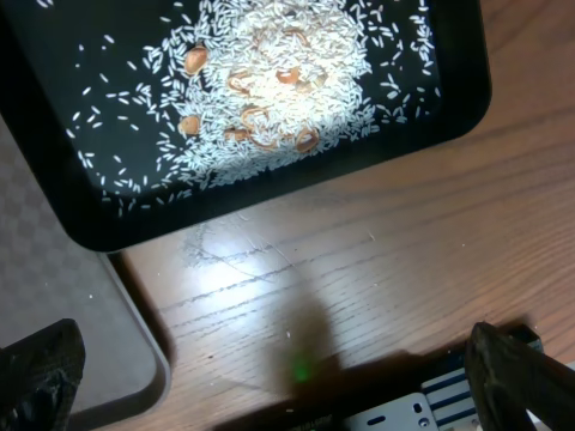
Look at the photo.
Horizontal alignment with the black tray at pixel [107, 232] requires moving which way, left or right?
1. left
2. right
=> 1
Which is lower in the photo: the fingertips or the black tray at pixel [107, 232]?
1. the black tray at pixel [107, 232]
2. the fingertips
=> 2
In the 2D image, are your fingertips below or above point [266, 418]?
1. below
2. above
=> 2
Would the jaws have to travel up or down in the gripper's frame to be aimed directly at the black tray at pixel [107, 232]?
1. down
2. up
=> 1
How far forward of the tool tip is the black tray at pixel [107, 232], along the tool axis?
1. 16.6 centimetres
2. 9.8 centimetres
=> 1
